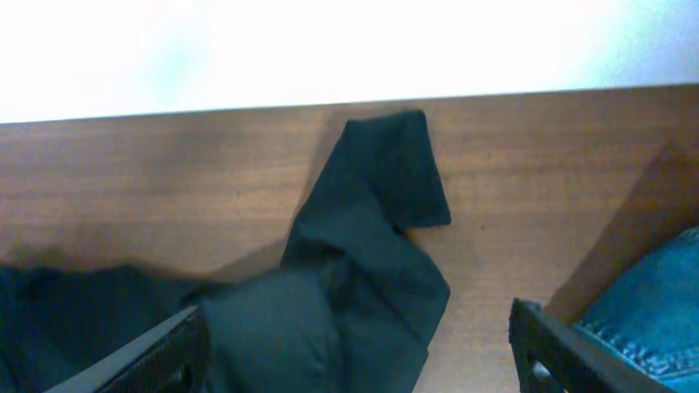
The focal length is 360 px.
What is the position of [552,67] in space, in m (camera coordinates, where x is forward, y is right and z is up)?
(0.381, 0.223, 0.139)

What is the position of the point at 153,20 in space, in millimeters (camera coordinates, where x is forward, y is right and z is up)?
(327, -179, 163)

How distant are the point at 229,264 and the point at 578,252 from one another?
0.367 metres

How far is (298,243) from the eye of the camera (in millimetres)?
373

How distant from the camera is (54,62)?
382 millimetres

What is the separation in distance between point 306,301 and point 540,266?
0.237 m

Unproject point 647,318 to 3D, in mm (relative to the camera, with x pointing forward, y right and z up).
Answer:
(289, 248, -101)

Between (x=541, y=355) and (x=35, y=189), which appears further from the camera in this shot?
(x=35, y=189)

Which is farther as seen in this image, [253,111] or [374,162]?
[253,111]

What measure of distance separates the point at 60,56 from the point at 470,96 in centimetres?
45.6

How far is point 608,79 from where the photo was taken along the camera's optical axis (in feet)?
1.309

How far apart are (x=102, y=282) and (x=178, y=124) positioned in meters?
0.206

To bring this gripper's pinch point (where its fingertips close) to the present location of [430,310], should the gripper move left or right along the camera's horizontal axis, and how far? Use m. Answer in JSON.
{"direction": "right", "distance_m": 0.079}

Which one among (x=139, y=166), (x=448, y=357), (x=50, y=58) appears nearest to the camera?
(x=448, y=357)

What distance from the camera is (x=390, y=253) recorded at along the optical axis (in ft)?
1.126

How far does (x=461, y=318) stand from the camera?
1.145 ft

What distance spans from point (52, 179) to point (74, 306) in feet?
0.598

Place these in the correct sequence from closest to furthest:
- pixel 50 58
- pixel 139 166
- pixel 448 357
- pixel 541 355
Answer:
1. pixel 541 355
2. pixel 448 357
3. pixel 50 58
4. pixel 139 166

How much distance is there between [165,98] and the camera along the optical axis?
0.444 metres

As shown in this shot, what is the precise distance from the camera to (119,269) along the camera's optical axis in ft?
1.262

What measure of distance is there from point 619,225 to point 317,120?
0.349 metres

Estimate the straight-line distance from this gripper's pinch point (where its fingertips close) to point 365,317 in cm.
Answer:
25.0

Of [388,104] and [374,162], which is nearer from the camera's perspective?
[374,162]

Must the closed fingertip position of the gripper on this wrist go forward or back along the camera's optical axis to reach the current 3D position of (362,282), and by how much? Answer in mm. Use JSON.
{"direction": "forward", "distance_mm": 249}

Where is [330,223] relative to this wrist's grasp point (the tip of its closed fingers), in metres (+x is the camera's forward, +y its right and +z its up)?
(0.268, -0.016, 0.007)

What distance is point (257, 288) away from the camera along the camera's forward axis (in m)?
0.347

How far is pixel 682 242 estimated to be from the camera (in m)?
0.311
